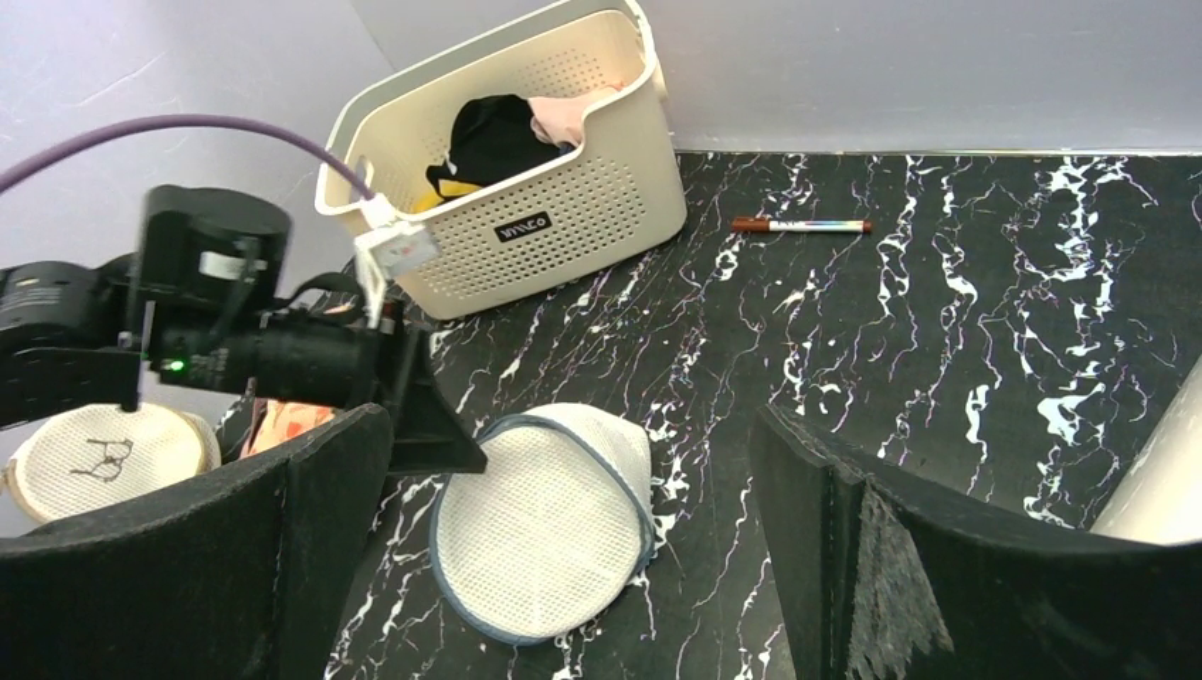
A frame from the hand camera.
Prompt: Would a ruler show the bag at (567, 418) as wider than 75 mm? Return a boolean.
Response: true

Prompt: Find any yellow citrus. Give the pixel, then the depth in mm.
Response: I can't tell, because I don't see any yellow citrus.

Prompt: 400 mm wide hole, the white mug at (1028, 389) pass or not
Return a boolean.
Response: No white mug in view, so I can't say.

